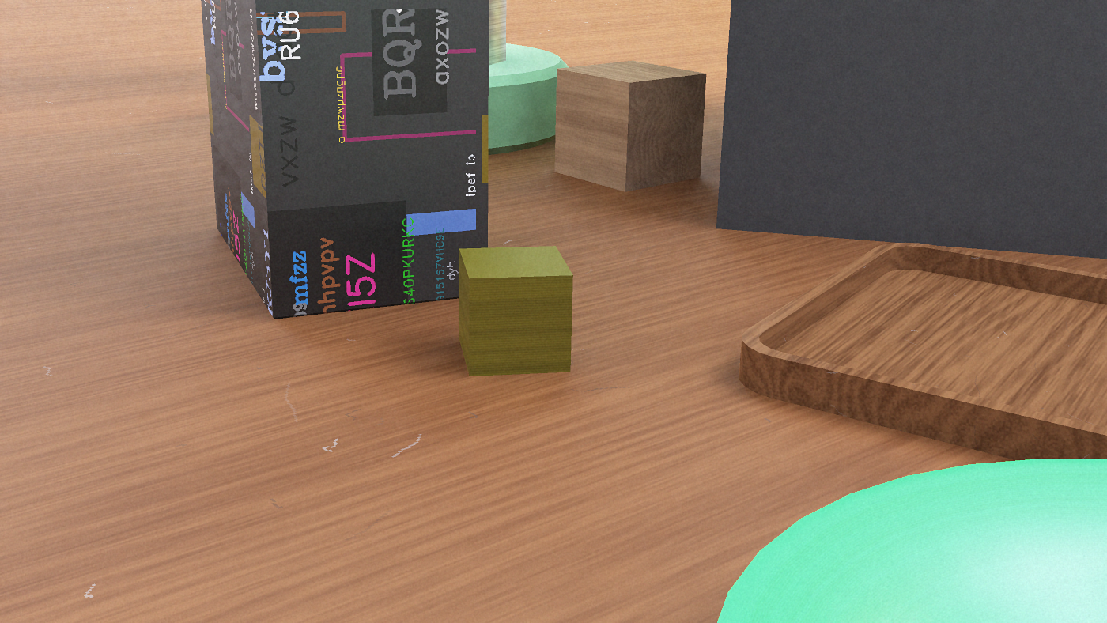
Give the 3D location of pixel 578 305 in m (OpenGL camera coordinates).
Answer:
(0.007, 0.002, -0.370)

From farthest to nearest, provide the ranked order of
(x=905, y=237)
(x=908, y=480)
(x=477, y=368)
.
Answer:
(x=905, y=237) > (x=477, y=368) > (x=908, y=480)

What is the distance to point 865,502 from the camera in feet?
0.698

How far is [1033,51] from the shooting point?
16.21 inches

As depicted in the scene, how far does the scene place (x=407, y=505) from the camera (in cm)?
25.2

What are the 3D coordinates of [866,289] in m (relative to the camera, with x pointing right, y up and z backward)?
(0.095, 0.007, -0.380)

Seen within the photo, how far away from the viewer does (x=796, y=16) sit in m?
0.425

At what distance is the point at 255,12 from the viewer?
1.071 ft

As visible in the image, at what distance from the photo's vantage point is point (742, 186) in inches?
17.60

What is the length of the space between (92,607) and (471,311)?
0.404ft

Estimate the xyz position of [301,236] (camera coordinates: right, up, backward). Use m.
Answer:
(-0.070, 0.021, -0.348)

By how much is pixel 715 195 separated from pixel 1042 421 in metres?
0.243

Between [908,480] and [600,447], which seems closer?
[908,480]

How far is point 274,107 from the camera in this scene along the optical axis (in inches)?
13.17

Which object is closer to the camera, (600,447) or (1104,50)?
(600,447)

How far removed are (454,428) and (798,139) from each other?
20.4 cm

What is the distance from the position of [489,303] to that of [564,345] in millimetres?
22

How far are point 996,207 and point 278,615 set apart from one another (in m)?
0.306

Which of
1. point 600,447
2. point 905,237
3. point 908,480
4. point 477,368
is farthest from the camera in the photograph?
point 905,237

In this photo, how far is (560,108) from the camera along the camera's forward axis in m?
0.523

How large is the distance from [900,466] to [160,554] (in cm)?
15.4

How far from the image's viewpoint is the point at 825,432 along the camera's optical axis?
11.40 inches

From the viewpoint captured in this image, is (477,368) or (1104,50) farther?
(1104,50)
